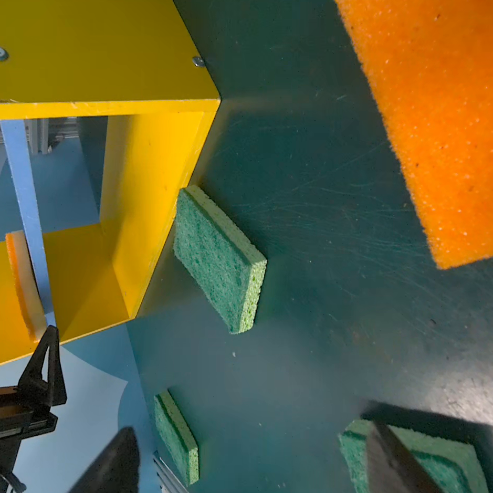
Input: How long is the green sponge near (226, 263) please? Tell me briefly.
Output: It comes to about 11.8 centimetres.
